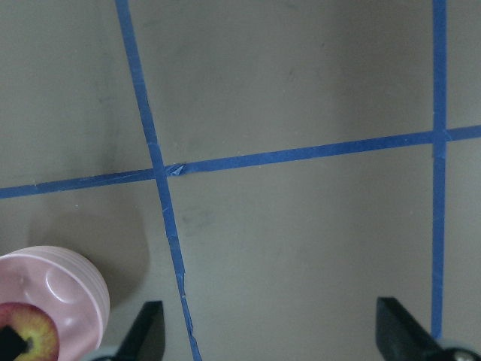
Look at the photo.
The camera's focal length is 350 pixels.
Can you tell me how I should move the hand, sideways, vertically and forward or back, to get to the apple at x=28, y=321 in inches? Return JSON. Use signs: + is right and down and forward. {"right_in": -7.3, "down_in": 2.6, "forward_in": 4.4}
